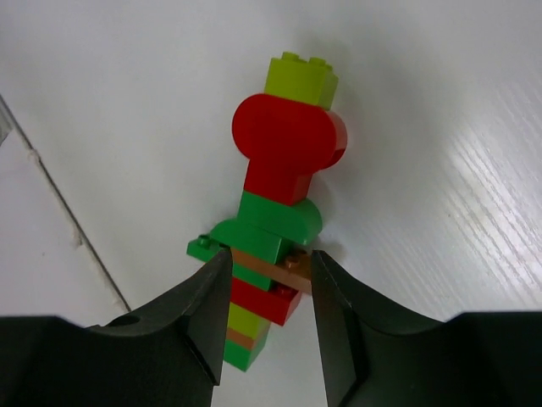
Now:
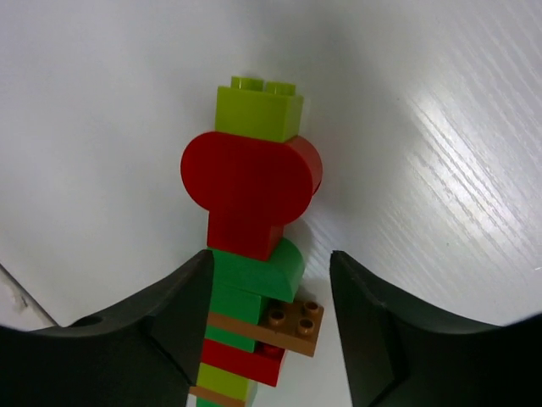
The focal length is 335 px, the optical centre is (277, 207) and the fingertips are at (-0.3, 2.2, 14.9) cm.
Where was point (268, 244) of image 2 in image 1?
[294, 190]
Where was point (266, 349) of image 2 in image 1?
[279, 289]
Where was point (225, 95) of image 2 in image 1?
[276, 64]
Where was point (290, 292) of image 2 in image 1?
[306, 235]
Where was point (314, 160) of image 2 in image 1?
[341, 128]
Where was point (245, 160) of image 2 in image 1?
[284, 118]
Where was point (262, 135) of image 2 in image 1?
[300, 98]
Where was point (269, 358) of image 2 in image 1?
[281, 297]
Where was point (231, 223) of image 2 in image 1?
[266, 170]
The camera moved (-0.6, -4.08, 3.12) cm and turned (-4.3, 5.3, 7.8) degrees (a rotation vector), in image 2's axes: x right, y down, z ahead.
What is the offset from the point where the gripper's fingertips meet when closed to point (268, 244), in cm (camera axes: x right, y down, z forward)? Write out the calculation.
Same point in image 1: (294, 190)
Lens distortion: small
With the camera's turn undone = (294, 190) rotated by (4.3, -5.3, -7.8) degrees = (259, 165)
Shift in y = 165 - 244 = -79 px
Pixels from centre = 165 - 207 = -42 px
Depth = (focal length × move down - pixels from centre × move ahead) / shift = (335 × (-4.08) - (-42) × 3.12) / (-79) = (-1366.8 - (-131.04)) / (-79) = -1235.76 / (-79) = 15.6 cm
Right of the camera = (x - centre x) × depth / focal length = (268 - 277) × 15.6 / 335 = -0.4 cm
Down from the camera = (y - centre y) × depth / focal length = (244 - 207) × 15.6 / 335 = 1.7 cm
From the fingertips = (right, down, depth) - fingertips = (-0.4, 1.7, 15.6) - (-0.3, 2.2, 14.9) = (-0.1, -0.5, 0.7) cm
Would the fingertips close on that exact spot? maybe
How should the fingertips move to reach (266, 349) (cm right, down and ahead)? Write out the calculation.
Same point in image 1: (279, 289)
Lens distortion: small
With the camera's turn undone = (279, 289) rotated by (4.3, -5.3, -7.8) degrees = (258, 264)
Shift in y = 264 - 349 = -85 px
Pixels from centre = 264 - 207 = 57 px
Depth = (focal length × move down - pixels from centre × move ahead) / shift = (335 × (-4.08) - 57 × 3.12) / (-85) = (-1366.8 - 177.84) / (-85) = -1544.64 / (-85) = 18.2 cm
Right of the camera = (x - centre x) × depth / focal length = (266 - 277) × 18.2 / 335 = -0.6 cm
Down from the camera = (y - centre y) × depth / focal length = (349 - 207) × 18.2 / 335 = 7.7 cm
From the fingertips = (right, down, depth) - fingertips = (-0.6, 7.7, 18.2) - (-0.3, 2.2, 14.9) = (-0.3, 5.5, 3.3) cm
Would the fingertips close on that exact spot? no
